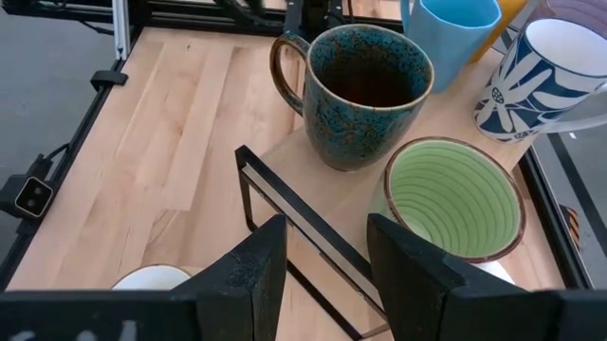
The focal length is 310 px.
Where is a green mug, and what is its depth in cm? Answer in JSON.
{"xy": [448, 193], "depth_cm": 23.1}
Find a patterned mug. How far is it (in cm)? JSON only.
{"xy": [551, 71], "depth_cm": 26.4}
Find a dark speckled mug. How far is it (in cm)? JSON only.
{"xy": [370, 71], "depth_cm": 27.9}
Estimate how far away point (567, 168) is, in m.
1.63
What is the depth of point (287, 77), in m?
0.60
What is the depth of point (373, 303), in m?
0.26
